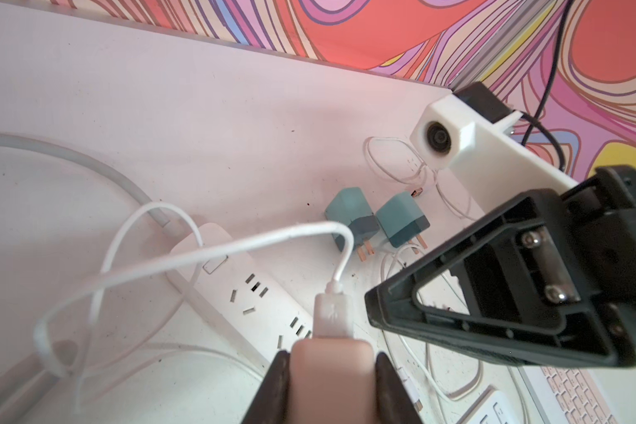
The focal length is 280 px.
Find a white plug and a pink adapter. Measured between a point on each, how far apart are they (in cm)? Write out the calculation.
White plug: at (330, 315), depth ≈ 9.2 cm
Pink adapter: at (330, 401), depth ≈ 7.8 cm
Offset in the image plane ≈ 1.8 cm
Depth offset = 9.2 − 7.8 = 1.4 cm
Distance = √(offset in the image plane² + depth offset²) = √(1.8² + 1.4²) = 2.3 cm
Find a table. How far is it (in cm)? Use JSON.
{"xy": [142, 93], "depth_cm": 25.0}
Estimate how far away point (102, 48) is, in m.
0.254
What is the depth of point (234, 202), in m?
0.241
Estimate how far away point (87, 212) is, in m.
0.185
